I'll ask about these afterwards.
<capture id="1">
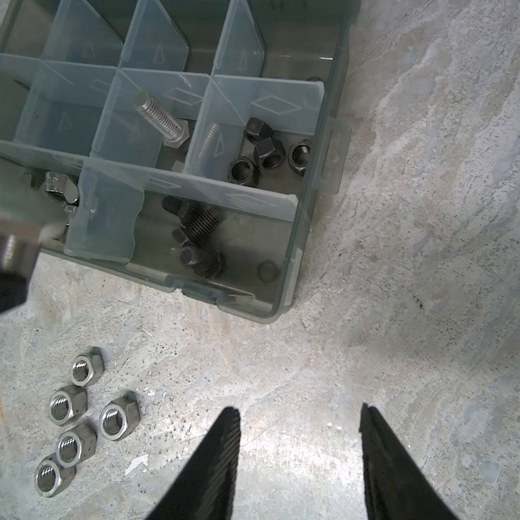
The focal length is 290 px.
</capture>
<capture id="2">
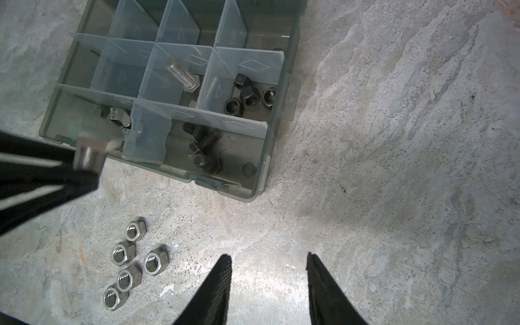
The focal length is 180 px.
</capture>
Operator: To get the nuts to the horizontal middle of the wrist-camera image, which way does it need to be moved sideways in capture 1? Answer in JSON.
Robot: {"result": "right"}
